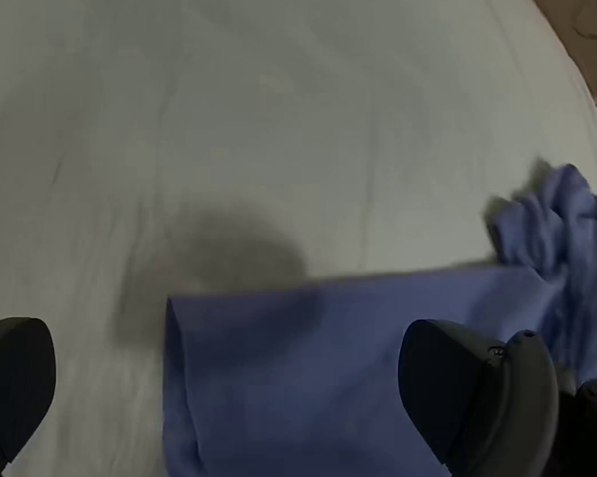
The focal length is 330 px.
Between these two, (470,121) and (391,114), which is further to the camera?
(470,121)

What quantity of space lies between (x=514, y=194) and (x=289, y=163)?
0.612 feet

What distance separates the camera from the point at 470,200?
0.20 m

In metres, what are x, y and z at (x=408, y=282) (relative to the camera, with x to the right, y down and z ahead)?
(0.055, 0.023, 0.159)

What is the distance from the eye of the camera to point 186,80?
142 millimetres

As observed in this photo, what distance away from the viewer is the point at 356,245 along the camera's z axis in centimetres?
15.6

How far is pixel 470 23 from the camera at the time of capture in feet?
0.91

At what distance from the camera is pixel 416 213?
175mm

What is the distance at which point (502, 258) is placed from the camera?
0.20 meters

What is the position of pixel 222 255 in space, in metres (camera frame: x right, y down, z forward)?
(-0.031, 0.007, 0.131)

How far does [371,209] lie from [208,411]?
0.388 ft

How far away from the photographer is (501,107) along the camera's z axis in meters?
0.25

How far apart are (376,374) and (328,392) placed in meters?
0.03

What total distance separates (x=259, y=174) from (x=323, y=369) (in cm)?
9.0

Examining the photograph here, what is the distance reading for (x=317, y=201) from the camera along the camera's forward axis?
0.503 ft

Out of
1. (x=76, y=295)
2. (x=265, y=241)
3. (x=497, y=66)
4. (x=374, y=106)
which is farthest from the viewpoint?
(x=497, y=66)

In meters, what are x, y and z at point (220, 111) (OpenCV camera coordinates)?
(-0.037, -0.061, 0.145)

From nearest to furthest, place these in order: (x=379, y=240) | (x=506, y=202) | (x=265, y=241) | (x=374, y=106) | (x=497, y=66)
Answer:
1. (x=265, y=241)
2. (x=379, y=240)
3. (x=374, y=106)
4. (x=506, y=202)
5. (x=497, y=66)

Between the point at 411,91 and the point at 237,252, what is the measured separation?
16.0 cm

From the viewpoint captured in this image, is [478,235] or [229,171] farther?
[478,235]

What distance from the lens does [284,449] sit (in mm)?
122

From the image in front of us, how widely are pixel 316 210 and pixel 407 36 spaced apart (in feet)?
0.58

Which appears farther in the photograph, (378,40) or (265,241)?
(378,40)
